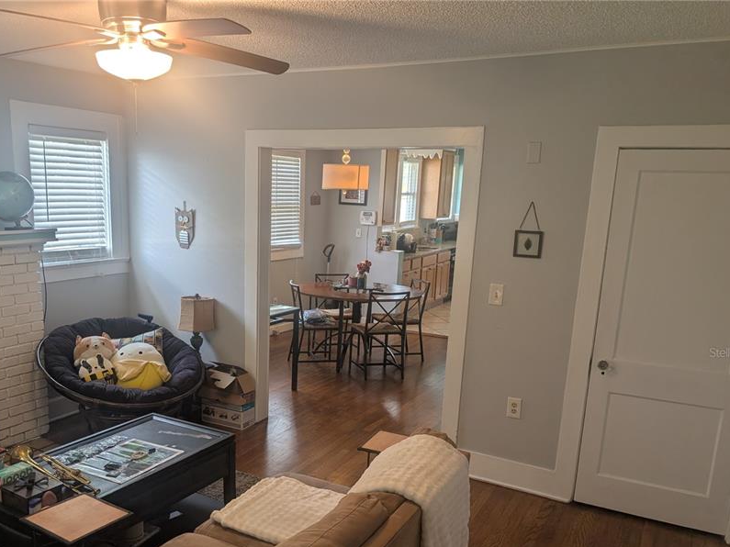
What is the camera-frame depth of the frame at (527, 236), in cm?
361.2
